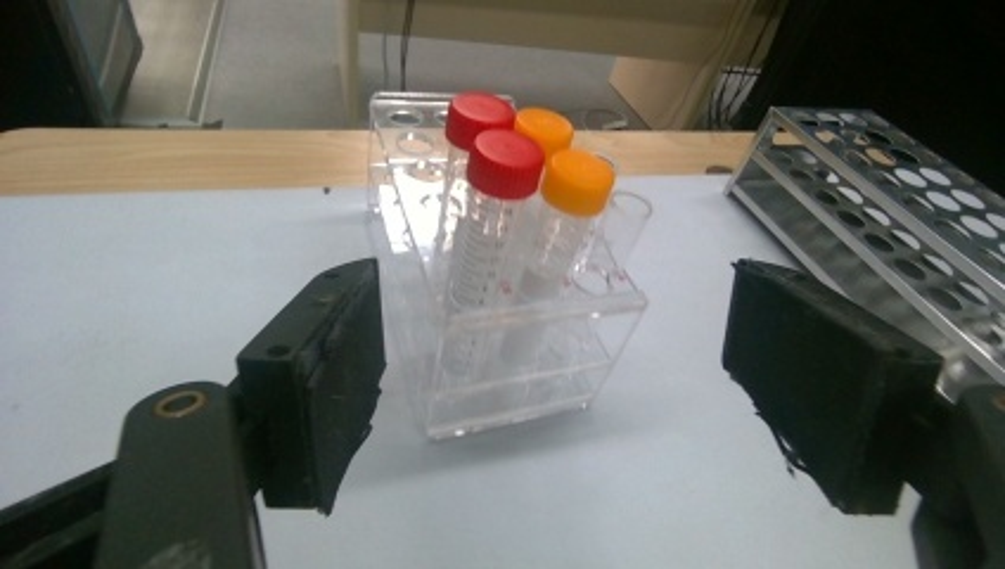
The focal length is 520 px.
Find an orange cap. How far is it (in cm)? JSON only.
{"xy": [577, 183], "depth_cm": 14.9}
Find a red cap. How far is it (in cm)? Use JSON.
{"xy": [479, 112], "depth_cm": 15.5}
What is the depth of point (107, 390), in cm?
20.1
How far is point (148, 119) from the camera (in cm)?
146.2
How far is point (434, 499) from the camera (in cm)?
19.6
